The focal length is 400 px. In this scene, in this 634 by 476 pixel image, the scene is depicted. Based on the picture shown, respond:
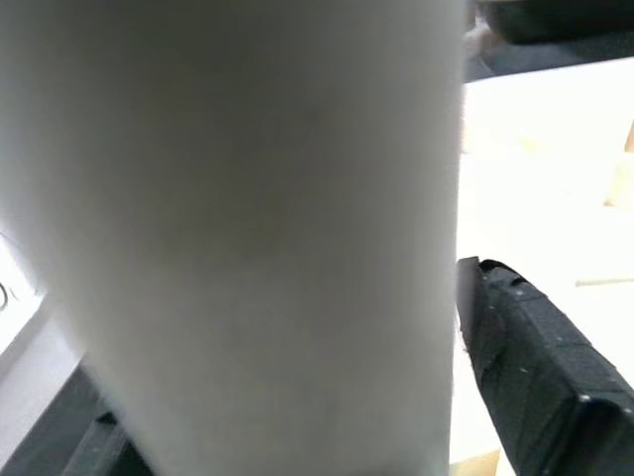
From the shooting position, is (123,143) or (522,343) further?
(522,343)

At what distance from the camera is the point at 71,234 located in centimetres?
4.7

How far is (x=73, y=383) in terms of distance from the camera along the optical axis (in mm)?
64

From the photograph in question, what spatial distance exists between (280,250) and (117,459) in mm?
39

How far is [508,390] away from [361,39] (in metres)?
0.064

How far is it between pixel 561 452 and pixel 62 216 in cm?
7.5

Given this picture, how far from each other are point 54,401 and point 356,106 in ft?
0.215

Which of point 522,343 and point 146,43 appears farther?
point 522,343

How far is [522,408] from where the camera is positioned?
0.222 feet

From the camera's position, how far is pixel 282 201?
0.044 m

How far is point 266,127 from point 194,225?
13mm

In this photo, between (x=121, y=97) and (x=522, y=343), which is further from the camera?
(x=522, y=343)

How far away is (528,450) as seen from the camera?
66 mm

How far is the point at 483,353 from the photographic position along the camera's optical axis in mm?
79

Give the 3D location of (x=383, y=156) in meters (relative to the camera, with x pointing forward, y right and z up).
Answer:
(0.044, 0.007, 0.008)

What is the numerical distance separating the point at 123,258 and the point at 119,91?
18 millimetres

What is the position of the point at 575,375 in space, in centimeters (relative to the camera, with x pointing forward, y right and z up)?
(5.9, 3.7, -2.1)

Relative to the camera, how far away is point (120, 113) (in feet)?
0.131

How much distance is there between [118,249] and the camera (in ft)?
0.151

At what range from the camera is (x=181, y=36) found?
0.037m

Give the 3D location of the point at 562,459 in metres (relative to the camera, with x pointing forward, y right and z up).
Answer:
(0.061, 0.036, -0.034)
